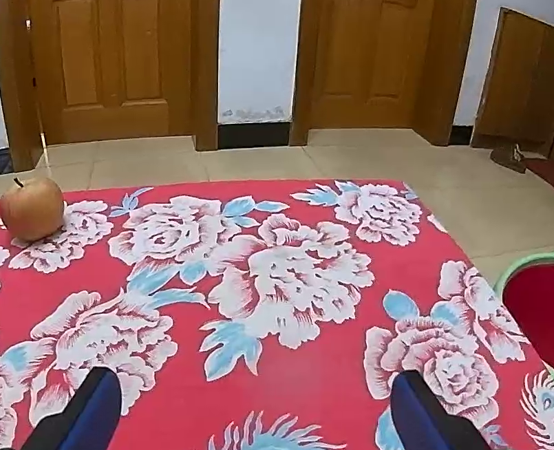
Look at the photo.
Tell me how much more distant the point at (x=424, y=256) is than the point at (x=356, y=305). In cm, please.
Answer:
7.0 cm
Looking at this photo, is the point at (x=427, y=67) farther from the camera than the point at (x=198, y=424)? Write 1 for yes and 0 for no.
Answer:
1
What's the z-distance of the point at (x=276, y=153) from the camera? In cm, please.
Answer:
197.9 cm
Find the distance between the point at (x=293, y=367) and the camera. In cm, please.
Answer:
29.1 cm
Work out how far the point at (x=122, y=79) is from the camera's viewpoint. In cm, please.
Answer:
187.9 cm
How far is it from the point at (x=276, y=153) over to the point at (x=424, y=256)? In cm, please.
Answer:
160.8 cm
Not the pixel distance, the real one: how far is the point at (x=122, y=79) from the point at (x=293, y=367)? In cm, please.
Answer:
194.1 cm
